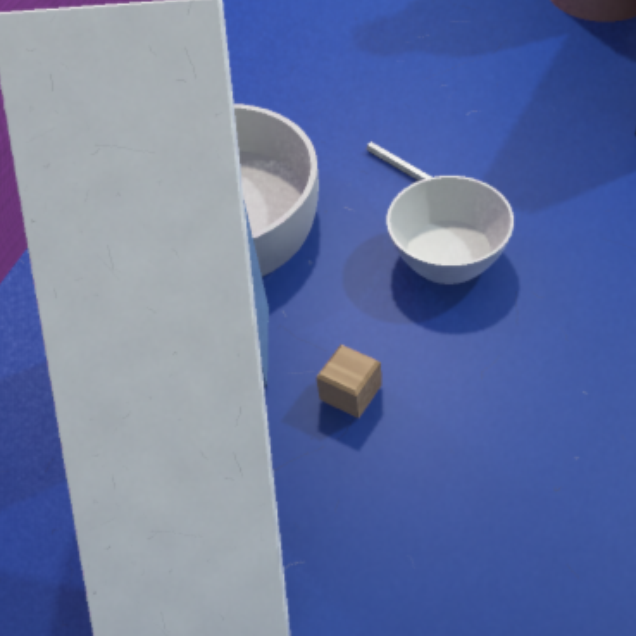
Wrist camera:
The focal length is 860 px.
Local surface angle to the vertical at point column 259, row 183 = 90°
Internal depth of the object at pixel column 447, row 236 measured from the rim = 0.018 meters
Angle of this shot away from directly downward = 39°
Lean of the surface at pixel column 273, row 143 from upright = 9°
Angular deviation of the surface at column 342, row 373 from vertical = 89°
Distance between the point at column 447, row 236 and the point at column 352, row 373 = 0.088 meters
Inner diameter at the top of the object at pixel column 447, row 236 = 0.048 meters
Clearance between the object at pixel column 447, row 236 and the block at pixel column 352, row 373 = 0.046 meters
